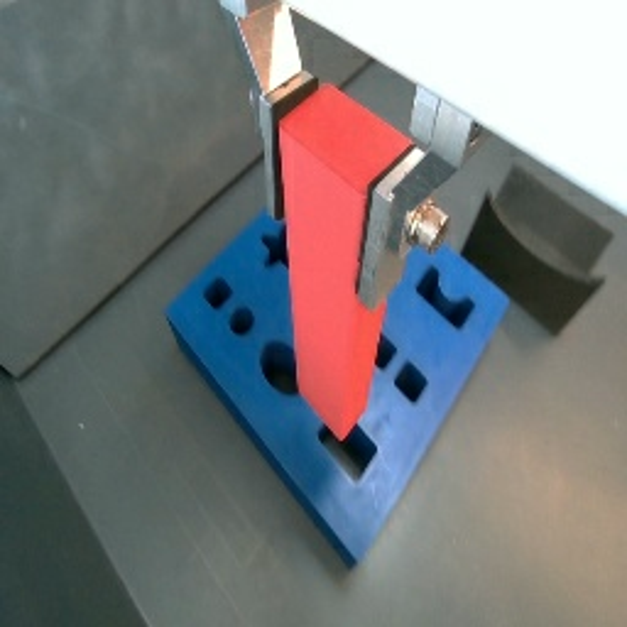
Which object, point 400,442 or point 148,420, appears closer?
point 400,442

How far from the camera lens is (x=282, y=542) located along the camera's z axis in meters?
0.318

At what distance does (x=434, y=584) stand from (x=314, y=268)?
0.833 feet

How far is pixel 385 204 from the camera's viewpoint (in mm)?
110

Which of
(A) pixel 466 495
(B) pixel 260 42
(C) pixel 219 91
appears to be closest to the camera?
(B) pixel 260 42

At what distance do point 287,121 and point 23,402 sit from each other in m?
0.365

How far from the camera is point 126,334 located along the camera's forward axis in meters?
0.392

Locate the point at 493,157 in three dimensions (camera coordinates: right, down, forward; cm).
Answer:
(24.9, -15.8, 50.5)

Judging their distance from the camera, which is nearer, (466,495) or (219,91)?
(466,495)

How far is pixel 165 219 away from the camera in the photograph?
0.430 metres

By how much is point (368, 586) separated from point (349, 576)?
0.054 feet

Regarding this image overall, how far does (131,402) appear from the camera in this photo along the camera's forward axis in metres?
0.363

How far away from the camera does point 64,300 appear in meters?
0.380

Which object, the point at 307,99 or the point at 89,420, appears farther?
the point at 89,420

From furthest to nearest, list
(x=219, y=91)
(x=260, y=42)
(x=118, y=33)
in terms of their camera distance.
(x=219, y=91)
(x=118, y=33)
(x=260, y=42)

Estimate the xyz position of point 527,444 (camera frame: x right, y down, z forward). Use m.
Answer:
(0.206, 0.089, 0.353)

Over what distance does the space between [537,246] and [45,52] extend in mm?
533

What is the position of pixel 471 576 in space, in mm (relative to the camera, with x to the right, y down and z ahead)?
(135, 159, 309)

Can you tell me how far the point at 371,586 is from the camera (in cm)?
30.5

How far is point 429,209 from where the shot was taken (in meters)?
0.112

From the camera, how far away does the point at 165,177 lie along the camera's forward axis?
42.6 cm

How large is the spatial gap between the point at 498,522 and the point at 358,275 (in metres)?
0.279
